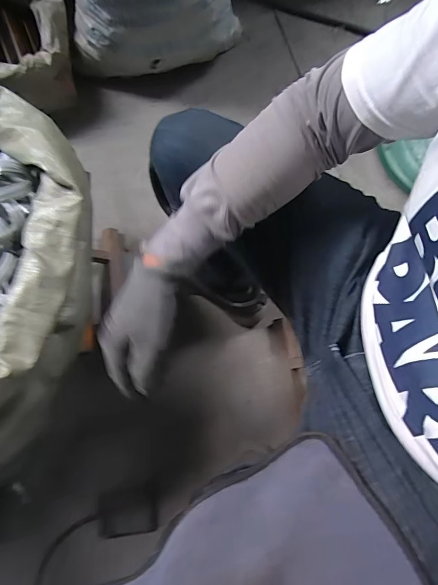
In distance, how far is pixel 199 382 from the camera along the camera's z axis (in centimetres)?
82.7

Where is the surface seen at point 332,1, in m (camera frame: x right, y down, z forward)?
(0.408, -1.051, 1.125)

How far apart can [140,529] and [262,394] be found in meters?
0.34

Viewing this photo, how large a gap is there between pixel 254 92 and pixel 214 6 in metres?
0.28

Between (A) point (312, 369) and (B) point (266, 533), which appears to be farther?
(A) point (312, 369)

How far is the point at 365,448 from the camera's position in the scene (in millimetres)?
374

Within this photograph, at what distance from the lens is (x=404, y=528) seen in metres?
0.34

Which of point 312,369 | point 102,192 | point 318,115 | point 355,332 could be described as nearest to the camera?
point 318,115

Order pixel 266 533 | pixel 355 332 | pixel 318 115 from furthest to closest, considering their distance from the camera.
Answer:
pixel 355 332 → pixel 266 533 → pixel 318 115

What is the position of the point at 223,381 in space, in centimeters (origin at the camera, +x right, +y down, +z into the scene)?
(1.0, 18.8, 83.4)

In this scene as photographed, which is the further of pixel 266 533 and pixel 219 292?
pixel 219 292

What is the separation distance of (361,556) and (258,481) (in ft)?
0.33

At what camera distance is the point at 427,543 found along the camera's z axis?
339 mm

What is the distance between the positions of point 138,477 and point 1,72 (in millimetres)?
971

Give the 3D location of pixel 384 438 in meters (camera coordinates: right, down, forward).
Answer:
(0.158, 0.133, 0.366)

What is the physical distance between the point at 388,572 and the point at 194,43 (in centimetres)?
112.0

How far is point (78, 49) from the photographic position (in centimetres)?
88.0

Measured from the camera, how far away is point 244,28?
41.10 inches

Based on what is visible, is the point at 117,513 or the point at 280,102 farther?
the point at 117,513

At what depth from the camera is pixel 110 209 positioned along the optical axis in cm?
92.3

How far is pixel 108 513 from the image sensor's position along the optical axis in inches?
30.33

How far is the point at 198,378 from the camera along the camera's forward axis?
0.83 meters

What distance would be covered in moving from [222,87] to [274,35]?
258 mm
